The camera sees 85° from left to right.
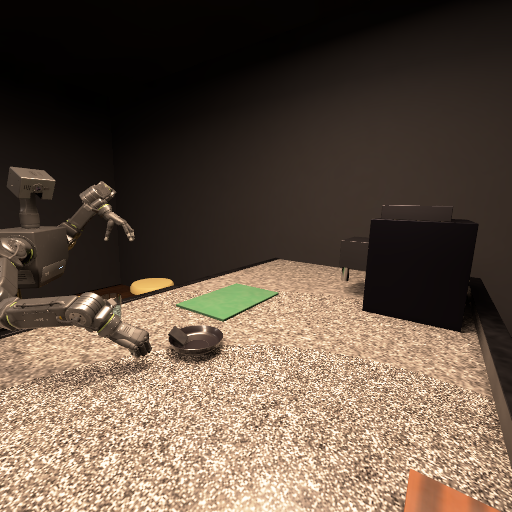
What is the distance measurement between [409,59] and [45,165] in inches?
186.92

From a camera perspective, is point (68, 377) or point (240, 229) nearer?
point (68, 377)

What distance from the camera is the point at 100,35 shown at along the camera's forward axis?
2990mm

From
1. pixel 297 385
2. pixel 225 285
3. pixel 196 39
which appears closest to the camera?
pixel 297 385

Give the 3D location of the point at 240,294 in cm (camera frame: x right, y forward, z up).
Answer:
(-7.8, 139.0, -19.4)

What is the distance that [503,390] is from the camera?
615 millimetres

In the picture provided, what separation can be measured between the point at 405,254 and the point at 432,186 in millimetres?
1596

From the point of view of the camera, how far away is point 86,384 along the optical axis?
27.21 inches

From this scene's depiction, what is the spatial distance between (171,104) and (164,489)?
4.403 meters

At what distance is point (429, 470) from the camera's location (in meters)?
0.485

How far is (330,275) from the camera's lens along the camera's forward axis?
188.4 cm

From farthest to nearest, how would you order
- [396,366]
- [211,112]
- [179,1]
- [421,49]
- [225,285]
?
[211,112]
[179,1]
[421,49]
[225,285]
[396,366]

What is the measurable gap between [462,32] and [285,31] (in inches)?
62.67

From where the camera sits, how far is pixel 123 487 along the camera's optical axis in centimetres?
44.3

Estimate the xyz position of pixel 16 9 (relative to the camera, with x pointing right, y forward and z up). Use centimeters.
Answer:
(-226.8, 261.7, 233.5)

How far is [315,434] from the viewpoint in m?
0.556

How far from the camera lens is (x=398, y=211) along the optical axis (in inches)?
45.33

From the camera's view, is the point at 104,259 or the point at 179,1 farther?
the point at 104,259

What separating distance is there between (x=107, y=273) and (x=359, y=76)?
15.936ft

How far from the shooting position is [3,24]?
9.334 ft

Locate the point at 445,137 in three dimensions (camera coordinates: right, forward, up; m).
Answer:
(1.525, 2.224, 0.954)

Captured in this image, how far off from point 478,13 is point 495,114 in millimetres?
743
